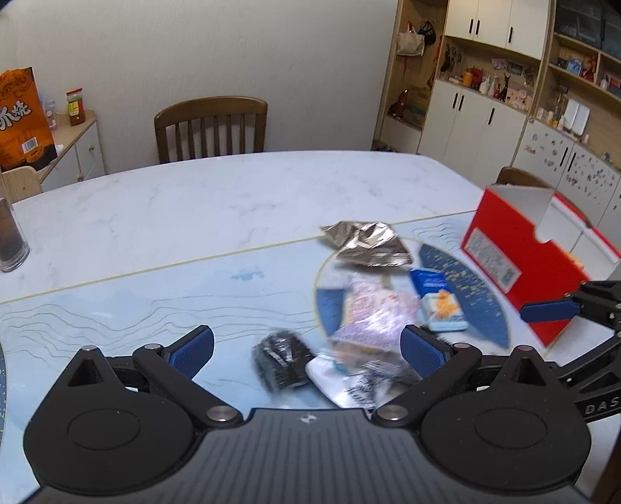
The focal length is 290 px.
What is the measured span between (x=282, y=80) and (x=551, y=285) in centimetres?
116.5

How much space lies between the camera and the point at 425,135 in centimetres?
244.0

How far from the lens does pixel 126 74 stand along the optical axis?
752mm

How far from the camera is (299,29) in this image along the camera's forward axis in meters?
0.905

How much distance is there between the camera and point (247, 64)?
0.937 metres

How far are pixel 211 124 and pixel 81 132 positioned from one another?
1.705 ft

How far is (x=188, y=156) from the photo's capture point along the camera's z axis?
103.2cm

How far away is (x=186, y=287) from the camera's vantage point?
28.7 cm

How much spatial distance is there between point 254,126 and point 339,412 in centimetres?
120.8

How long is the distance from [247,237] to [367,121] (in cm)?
123.2

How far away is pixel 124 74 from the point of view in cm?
74.7

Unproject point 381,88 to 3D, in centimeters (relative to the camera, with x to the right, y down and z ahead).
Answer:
(36.3, -83.9, 122.5)

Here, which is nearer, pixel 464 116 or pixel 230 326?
pixel 230 326

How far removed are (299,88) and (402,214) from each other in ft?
3.051

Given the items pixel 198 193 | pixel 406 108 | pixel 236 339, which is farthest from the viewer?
pixel 406 108

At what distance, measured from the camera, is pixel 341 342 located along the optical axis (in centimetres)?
20.5

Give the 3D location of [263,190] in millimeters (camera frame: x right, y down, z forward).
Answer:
(-72, -110, 463)

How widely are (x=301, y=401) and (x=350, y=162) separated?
519mm

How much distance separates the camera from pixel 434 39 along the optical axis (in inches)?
85.79

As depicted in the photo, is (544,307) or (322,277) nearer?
(544,307)

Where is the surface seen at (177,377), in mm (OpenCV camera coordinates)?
(-38, 35, 73)

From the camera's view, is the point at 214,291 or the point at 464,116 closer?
the point at 214,291

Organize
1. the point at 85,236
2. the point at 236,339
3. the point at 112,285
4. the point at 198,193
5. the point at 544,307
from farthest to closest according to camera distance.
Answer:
the point at 198,193, the point at 85,236, the point at 112,285, the point at 236,339, the point at 544,307
